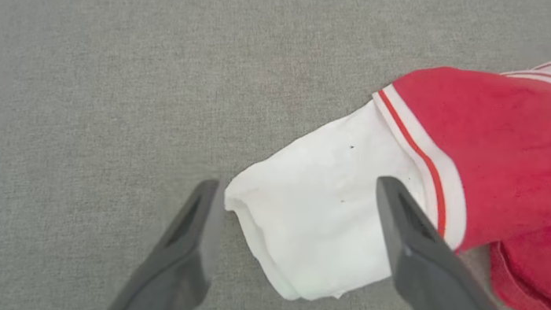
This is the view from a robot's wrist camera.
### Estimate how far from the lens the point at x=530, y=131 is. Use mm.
That's 195 millimetres.

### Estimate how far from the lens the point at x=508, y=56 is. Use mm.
That's 275 millimetres.

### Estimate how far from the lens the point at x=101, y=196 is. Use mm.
That's 243 millimetres.

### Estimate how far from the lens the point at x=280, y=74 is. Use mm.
That's 279 millimetres.

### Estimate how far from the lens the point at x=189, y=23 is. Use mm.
That's 299 millimetres.

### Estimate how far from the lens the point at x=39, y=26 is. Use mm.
That's 303 millimetres.

